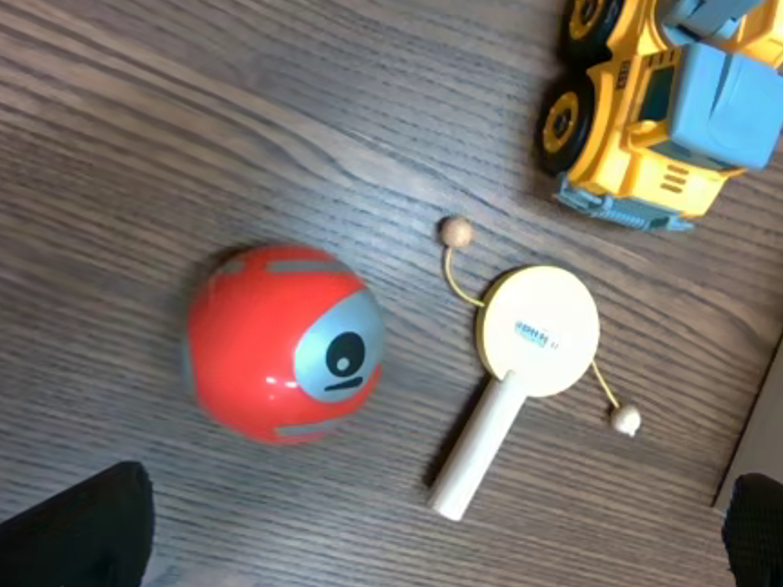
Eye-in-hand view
Suppose the picture is spun 180°: on which side of the yellow toy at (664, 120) does the red ball land, right or left?
=> Right.
Suppose a hand presses on the camera-view right side of the yellow toy and shoves it sideways; will the yellow toy go away from the gripper or toward the gripper?
=> Toward the gripper.
Suppose the image is mirrored top-to-bottom; is the yellow toy then positioned higher in it than the red ball?
=> No.
